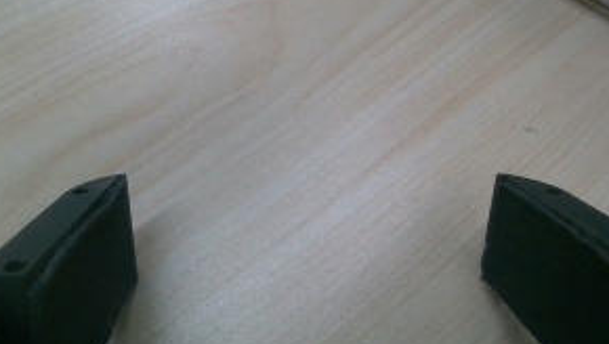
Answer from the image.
Quick one: depth of the spot at <481, 30>? Use a full sentence. Answer: Relative to the camera, the spot at <481, 30> sits at a depth of 14.5 cm.
the depth at the spot at <122, 147>? Use a full sentence. Answer: The spot at <122, 147> lies at roughly 11.4 cm from the camera.
Work out how much farther the spot at <238, 55> lies from the camera than the spot at <160, 221> does. Use a full sentence. Answer: From the viewpoint, the spot at <238, 55> is farther than the spot at <160, 221> by approximately 2.7 cm.
Between the spot at <540, 129> and the spot at <387, 57>, how far is it? Use a full sentence. Answer: The distance from the spot at <387, 57> to the spot at <540, 129> is 4.6 cm.
The spot at <387, 57> — depth? Use a full sentence. Answer: In camera coordinates, the spot at <387, 57> has a depth of 13.6 cm.
